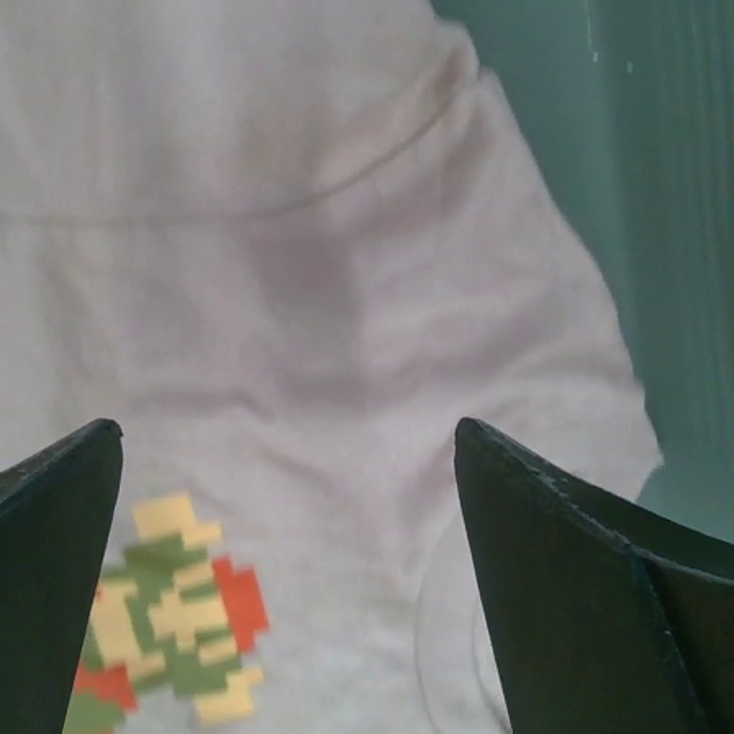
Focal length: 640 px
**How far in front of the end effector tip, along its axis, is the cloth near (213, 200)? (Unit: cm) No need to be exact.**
Roughly 9 centimeters.

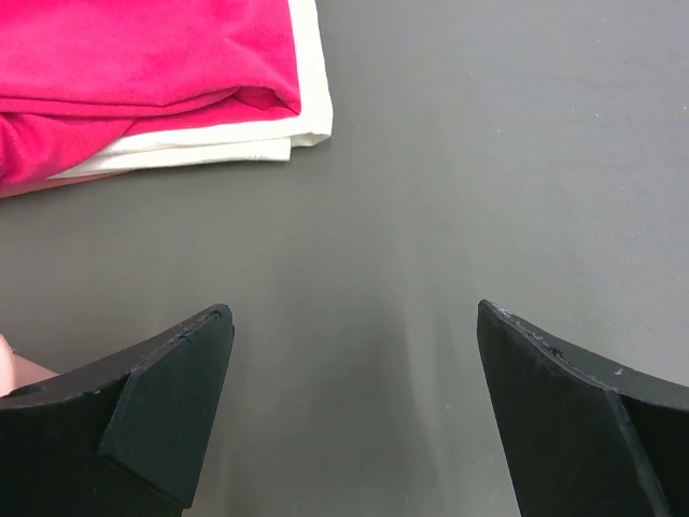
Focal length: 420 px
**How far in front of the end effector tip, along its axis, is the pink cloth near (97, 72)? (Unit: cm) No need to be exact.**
Roughly 11 centimeters.

